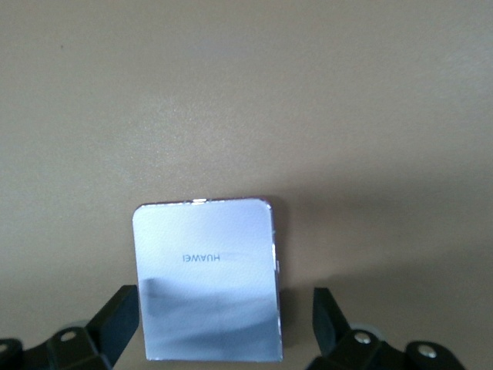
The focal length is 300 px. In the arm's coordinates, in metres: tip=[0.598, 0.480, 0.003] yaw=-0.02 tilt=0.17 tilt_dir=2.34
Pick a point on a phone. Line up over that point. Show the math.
Phone: pixel (205, 262)
Going straight down, the gripper lands at: (228, 294)
Offset right in the image ≈ -0.009 m
Offset up in the image ≈ 0.020 m
Image right, in the arm's axes = (cos(yaw), sin(yaw)) = (cos(-0.02), sin(-0.02)) = (1.000, -0.020)
Image up, in the arm's axes = (-sin(yaw), cos(yaw)) = (0.020, 1.000)
Move = offset right × image right + offset up × image up = -0.009 × (1.000, -0.020) + 0.020 × (0.020, 1.000) = (-0.009, 0.020) m
Target = tip + move = (0.598, 0.480) + (-0.009, 0.020) = (0.589, 0.500) m
Length of the move = √((-0.009)² + 0.020²) = 0.022 m
Already lined up (within 0.02 m)? 0.022 ≥ 0.02, so no
